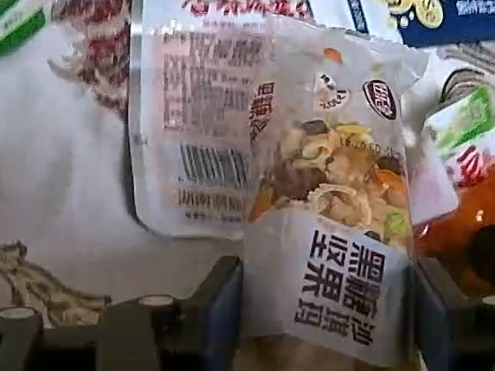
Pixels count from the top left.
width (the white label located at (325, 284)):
36 mm
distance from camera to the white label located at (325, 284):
133 mm
